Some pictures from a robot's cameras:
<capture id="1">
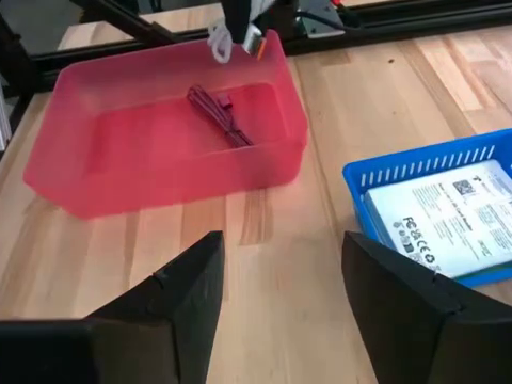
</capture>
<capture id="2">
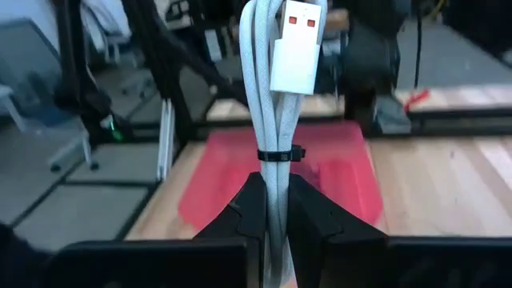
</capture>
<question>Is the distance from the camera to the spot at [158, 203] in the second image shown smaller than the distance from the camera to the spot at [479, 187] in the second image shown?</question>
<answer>nope</answer>
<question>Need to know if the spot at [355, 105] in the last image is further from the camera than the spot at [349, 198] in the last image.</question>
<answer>yep</answer>
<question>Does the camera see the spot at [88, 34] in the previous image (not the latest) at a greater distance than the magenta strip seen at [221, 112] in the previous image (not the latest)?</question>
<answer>yep</answer>
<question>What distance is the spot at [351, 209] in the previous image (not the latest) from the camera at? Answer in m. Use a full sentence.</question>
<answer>Along the camera's viewing axis, the spot at [351, 209] in the previous image (not the latest) is 0.319 metres out.</answer>
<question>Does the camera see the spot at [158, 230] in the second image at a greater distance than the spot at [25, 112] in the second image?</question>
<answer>nope</answer>
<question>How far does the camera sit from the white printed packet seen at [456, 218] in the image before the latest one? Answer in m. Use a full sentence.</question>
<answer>Relative to the camera, the white printed packet seen at [456, 218] in the image before the latest one sits at a depth of 0.262 metres.</answer>
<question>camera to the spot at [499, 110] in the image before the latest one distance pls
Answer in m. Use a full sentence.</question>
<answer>Looking through the camera, the spot at [499, 110] in the image before the latest one is about 0.370 metres away.</answer>
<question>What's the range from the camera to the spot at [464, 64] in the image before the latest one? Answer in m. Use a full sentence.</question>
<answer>From the lens, the spot at [464, 64] in the image before the latest one is about 0.418 metres away.</answer>
